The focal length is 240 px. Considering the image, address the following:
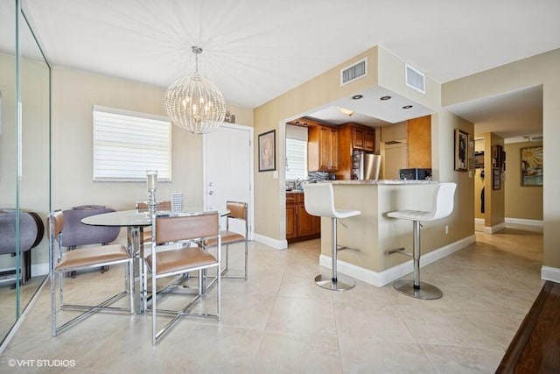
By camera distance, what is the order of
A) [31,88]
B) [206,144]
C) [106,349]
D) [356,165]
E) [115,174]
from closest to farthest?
[106,349] < [31,88] < [115,174] < [206,144] < [356,165]

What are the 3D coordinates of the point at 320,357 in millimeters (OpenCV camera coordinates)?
(242, 1015, 1446)

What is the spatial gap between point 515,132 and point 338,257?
546 cm

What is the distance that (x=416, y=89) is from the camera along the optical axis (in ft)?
9.67

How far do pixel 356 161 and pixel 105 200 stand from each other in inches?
176

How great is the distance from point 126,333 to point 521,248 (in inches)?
214

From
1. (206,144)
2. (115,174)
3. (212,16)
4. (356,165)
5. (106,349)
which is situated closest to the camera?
(106,349)

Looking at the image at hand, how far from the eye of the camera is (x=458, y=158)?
3.70 meters

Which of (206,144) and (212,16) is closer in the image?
(212,16)

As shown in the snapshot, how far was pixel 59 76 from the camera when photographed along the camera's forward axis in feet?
9.57

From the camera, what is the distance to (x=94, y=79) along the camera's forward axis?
3.11m

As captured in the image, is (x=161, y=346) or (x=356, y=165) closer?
(x=161, y=346)

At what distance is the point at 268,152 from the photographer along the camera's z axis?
13.6 ft

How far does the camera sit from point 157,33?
2.29 m

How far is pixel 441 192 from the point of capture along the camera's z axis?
2.19 metres

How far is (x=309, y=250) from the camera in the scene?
3848 mm

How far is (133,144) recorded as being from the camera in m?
3.35

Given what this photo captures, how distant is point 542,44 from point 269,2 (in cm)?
281

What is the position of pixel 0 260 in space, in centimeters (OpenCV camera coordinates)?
(-246, 65, 214)

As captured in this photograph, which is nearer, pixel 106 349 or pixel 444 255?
pixel 106 349

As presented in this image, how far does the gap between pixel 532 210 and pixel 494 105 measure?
476 centimetres

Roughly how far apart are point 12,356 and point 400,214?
3.05 metres

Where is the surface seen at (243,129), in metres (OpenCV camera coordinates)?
(-0.67, -1.06, 4.46)
